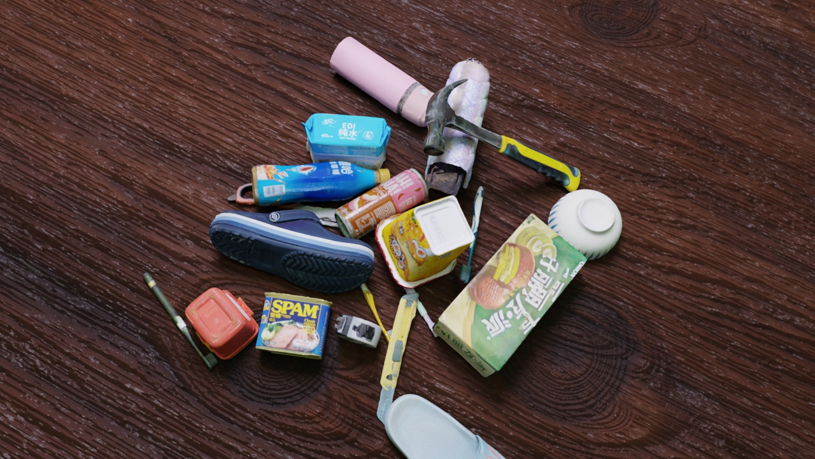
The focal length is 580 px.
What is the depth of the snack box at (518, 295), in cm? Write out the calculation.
Edges: (559, 234), (459, 354)
Real size across the line of sight: about 23.7 cm
Size in pixels = sqrt((559 - 459)^2 + (354 - 234)^2) = 156 px
Distance from the camera = focal length * real size / size in pixels = 580 * 23.7 / 156 = 88.1 cm
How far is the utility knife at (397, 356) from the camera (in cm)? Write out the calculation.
Edges: (413, 292), (378, 419)
Real size across the line of sight: about 19.7 cm
Size in pixels = sqrt((413 - 378)^2 + (419 - 292)^2) = 132 px
Distance from the camera = focal length * real size / size in pixels = 580 * 19.7 / 132 = 86.6 cm
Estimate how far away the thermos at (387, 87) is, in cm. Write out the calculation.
Edges: (334, 49), (426, 110)
Real size across the line of sight: about 19.1 cm
Size in pixels = sqrt((426 - 334)^2 + (110 - 49)^2) = 110 px
Distance from the camera = focal length * real size / size in pixels = 580 * 19.1 / 110 = 100.7 cm
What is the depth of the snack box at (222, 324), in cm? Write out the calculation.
Edges: (200, 294), (244, 347)
Real size across the line of sight: about 10.1 cm
Size in pixels = sqrt((244 - 200)^2 + (347 - 294)^2) = 69 px
Distance from the camera = focal length * real size / size in pixels = 580 * 10.1 / 69 = 84.9 cm
